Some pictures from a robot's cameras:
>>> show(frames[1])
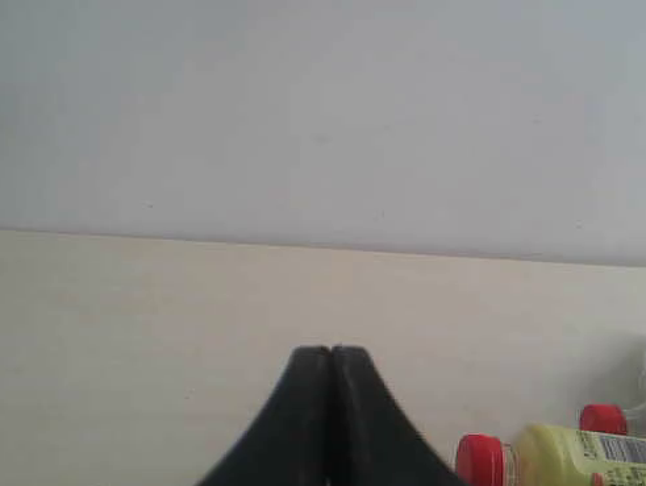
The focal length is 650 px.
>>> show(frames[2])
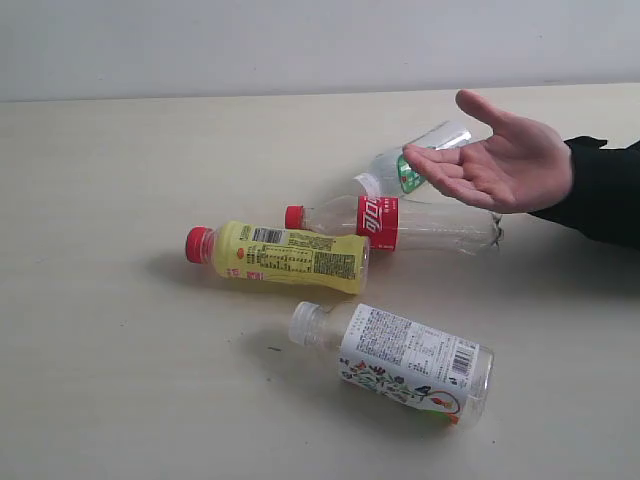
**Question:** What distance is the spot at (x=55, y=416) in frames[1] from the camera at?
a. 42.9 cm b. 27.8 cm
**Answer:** a

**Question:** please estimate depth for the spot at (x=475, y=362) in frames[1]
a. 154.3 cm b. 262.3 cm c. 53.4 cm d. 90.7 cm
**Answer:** c

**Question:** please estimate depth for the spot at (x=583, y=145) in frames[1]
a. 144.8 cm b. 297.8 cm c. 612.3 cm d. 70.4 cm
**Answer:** d

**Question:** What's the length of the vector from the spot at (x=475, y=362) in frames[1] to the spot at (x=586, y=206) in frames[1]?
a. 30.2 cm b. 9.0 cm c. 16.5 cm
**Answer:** a

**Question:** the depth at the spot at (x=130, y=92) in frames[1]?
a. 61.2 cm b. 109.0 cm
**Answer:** a

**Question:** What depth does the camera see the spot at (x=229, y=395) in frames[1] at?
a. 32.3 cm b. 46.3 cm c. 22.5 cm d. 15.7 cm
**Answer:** b

